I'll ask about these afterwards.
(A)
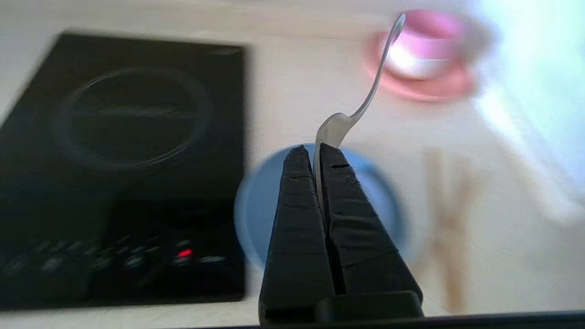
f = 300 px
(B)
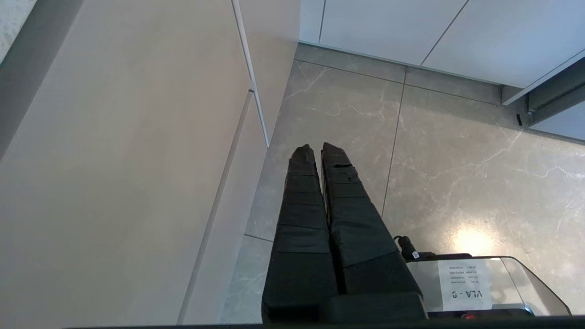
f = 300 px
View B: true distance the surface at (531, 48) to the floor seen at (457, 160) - 345 millimetres
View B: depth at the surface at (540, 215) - 892 millimetres
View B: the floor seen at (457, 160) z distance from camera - 925 millimetres
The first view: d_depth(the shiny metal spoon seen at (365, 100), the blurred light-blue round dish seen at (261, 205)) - 124 millimetres
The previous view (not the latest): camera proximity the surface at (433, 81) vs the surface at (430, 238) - the surface at (430, 238)
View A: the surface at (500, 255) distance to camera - 344 millimetres
